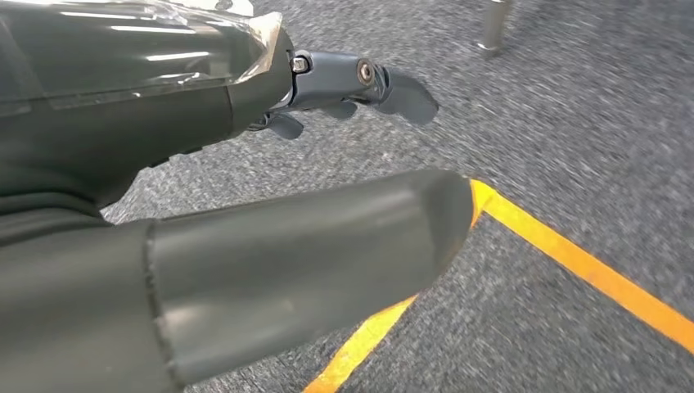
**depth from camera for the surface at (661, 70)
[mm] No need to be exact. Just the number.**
436

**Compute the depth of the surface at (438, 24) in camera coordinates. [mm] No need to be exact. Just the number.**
492

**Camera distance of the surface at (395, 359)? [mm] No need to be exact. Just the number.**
385

